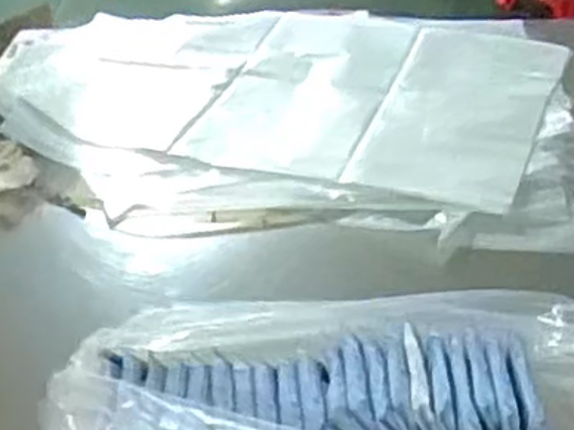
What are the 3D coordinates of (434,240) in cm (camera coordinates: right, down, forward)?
(19.4, 3.3, 124.8)

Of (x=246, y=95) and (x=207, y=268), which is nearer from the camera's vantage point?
(x=207, y=268)

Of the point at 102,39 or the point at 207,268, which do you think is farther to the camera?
the point at 102,39

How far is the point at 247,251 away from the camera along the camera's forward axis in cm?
128.3

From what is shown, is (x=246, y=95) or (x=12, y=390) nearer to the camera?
(x=12, y=390)

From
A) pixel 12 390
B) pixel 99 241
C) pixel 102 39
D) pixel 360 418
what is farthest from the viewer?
pixel 102 39

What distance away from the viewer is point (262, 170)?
1.407m

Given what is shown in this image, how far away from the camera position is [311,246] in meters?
1.272

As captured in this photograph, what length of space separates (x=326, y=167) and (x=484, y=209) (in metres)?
0.243

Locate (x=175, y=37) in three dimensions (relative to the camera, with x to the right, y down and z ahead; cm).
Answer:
(-21.3, -33.9, 181.2)

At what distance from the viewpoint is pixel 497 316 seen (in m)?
0.994

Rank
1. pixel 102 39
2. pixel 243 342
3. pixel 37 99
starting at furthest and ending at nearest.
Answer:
pixel 102 39 → pixel 37 99 → pixel 243 342

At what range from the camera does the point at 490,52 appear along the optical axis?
5.405ft

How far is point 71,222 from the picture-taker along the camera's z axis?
1.340m

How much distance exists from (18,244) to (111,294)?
0.167 m

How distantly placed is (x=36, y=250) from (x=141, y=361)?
1.297ft

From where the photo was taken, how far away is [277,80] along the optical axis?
1.653 metres

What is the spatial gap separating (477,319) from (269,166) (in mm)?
518

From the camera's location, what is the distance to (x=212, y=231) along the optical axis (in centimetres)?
131.9

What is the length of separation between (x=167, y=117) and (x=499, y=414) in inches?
33.66

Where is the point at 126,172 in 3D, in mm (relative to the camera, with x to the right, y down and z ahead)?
(-240, -64, 1418)

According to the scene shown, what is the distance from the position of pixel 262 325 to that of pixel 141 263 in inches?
12.53

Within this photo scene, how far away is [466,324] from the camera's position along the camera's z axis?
3.239 ft
